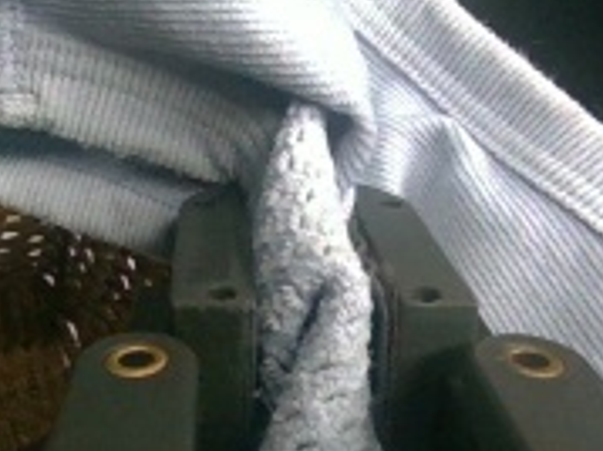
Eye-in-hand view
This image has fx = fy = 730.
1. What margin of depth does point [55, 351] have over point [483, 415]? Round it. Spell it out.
Twenty-six centimetres.
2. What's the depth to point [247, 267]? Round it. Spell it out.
Nine centimetres.
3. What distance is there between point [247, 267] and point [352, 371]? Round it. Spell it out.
Two centimetres.
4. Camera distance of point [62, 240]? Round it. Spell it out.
Thirty-two centimetres.
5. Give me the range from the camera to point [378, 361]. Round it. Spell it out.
Eight centimetres.
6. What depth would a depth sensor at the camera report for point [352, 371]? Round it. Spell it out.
Eight centimetres.
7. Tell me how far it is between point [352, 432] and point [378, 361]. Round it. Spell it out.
One centimetre.
